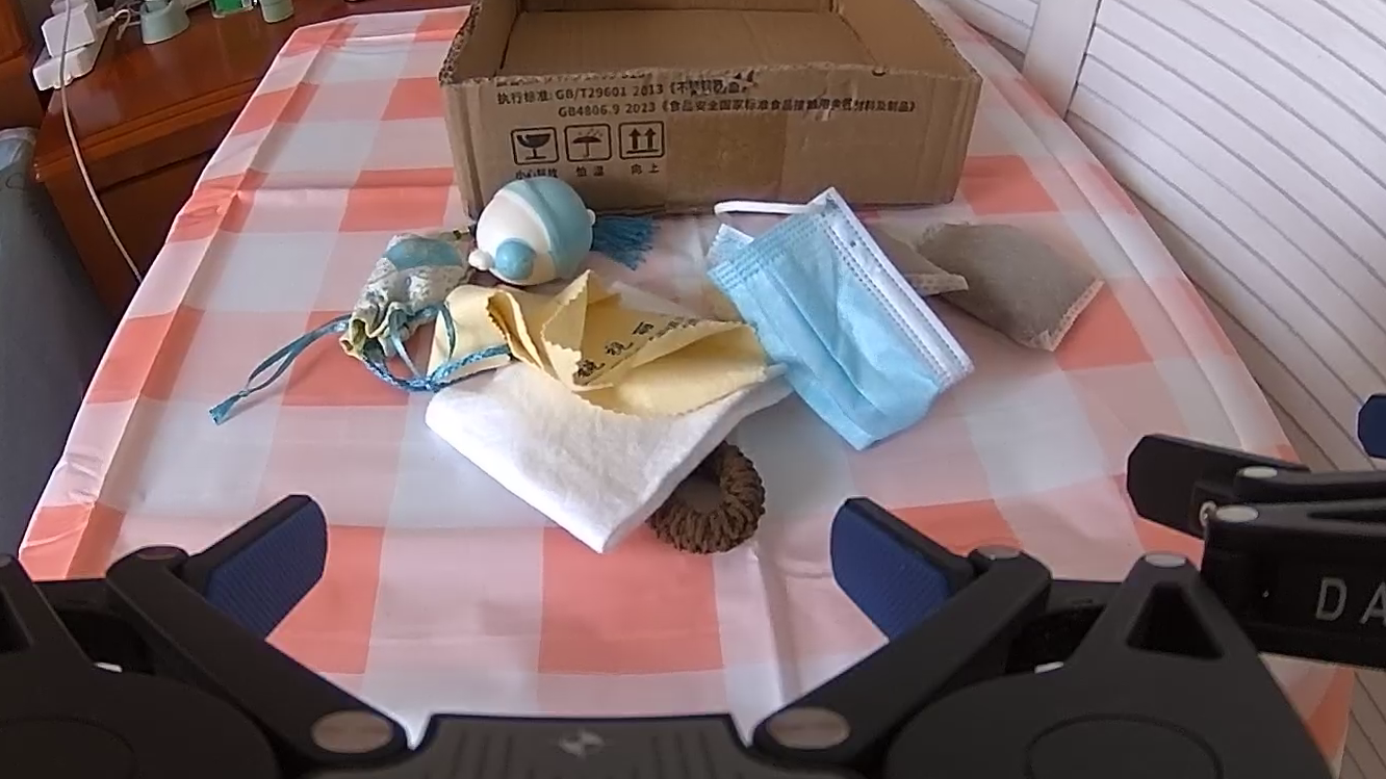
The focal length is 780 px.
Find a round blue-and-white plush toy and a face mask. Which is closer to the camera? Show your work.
Round blue-and-white plush toy: pixel (534, 234), depth ≈ 32.0 cm
Face mask: pixel (869, 356), depth ≈ 26.5 cm
Comparison: 26.5 < 32.0
Answer: face mask
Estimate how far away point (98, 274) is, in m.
0.68
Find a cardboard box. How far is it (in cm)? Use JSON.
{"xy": [597, 102], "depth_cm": 33.3}
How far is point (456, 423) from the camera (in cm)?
27.9
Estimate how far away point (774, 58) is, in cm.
47.2
